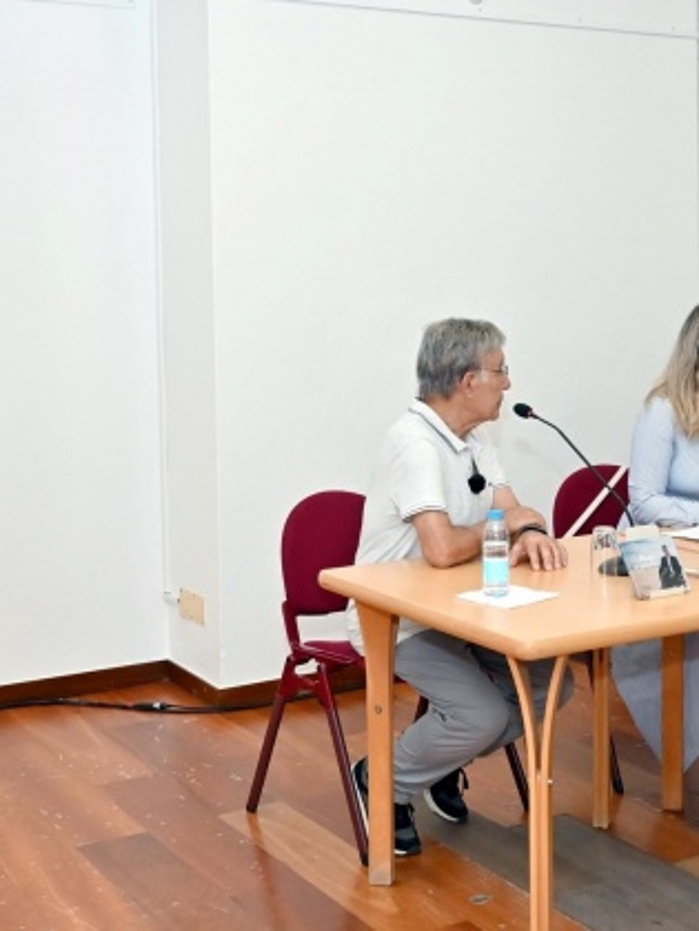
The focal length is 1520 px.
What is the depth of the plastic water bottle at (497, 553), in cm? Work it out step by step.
Opposite edges: (493, 508), (497, 598)
Actual size ≈ 18.5 cm
Apparent size = √((497 - 493)² + (598 - 508)²) = 90 px
Depth = focal length · actual size / apparent size = 1520 · 18.5 / 90 = 312.4 cm
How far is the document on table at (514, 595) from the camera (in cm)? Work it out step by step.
Opposite edges: (459, 598), (557, 594)
Actual size ≈ 20.2 cm
Apparent size = √((557 - 459)² + (598 - 594)²) = 98 px
Depth = focal length · actual size / apparent size = 1520 · 20.2 / 98 = 313.3 cm
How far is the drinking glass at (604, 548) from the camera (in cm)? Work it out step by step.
Opposite edges: (605, 526), (605, 576)
Actual size ≈ 11.5 cm
Apparent size = 576 - 526 = 50 px
Depth = focal length · actual size / apparent size = 1520 · 11.5 / 50 = 349.6 cm
